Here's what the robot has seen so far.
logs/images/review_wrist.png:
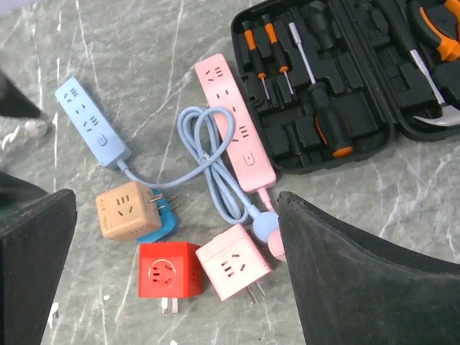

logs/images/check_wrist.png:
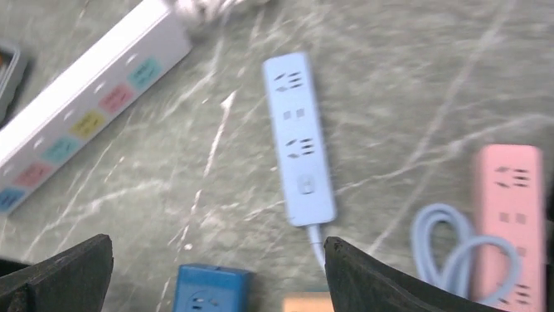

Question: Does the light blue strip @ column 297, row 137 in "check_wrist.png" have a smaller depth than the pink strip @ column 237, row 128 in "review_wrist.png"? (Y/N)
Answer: Y

